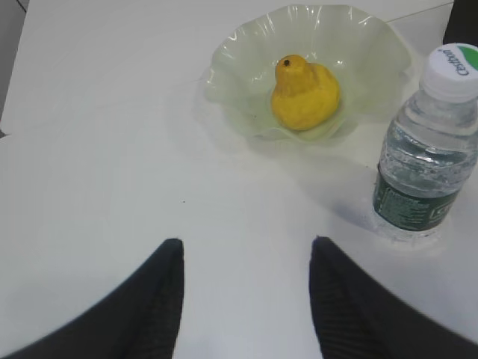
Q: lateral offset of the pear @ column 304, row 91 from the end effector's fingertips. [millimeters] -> 62 mm right
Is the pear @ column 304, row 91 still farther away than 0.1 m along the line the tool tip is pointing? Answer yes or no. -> yes
